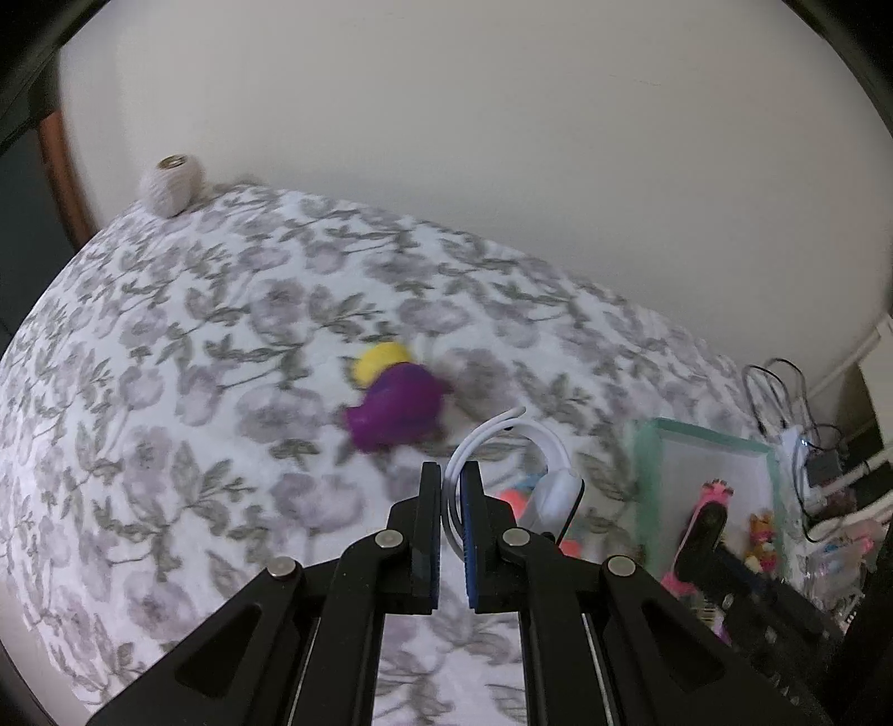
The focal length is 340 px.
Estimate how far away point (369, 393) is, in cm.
21.7
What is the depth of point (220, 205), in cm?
37.6
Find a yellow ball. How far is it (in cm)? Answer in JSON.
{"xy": [383, 356], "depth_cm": 23.6}
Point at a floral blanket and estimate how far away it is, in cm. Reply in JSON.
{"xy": [174, 384], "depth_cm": 23.6}
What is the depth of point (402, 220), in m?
0.393
